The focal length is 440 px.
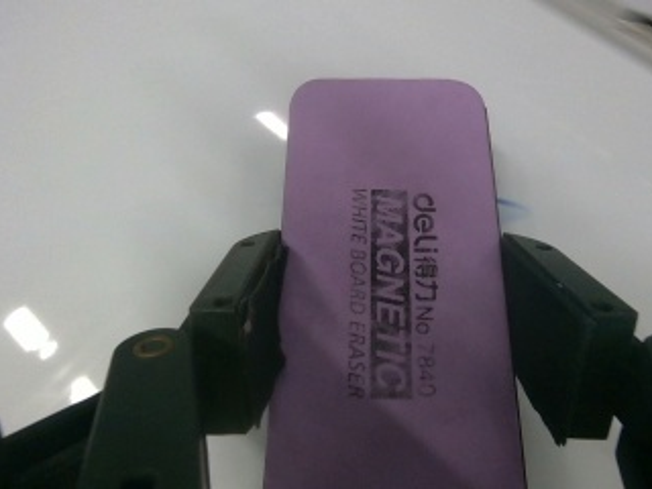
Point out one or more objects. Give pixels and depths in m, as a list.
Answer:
- glossy whiteboard (100, 153): 0.142 m
- purple whiteboard eraser (388, 306): 0.085 m

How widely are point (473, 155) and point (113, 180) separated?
0.107 meters

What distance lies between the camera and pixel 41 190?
138mm

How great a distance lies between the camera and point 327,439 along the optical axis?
0.079 meters

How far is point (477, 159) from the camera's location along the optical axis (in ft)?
0.303

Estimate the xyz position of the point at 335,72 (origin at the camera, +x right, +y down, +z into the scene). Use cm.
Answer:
(0.3, -5.8, 14.9)

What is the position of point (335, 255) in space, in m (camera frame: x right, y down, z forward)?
(0.002, 0.002, 0.088)

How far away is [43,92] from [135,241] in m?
0.066

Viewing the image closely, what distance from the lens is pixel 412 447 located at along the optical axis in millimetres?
77

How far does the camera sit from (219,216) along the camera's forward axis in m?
0.133

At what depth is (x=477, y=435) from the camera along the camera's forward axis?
7.7cm

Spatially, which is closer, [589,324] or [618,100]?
[589,324]

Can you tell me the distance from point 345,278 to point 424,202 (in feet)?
0.074

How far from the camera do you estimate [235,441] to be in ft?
0.365

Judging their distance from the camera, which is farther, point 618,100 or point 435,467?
point 618,100

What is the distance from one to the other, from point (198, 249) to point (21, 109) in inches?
3.15

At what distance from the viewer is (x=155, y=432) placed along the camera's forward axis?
50 millimetres

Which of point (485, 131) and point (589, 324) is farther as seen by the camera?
point (485, 131)
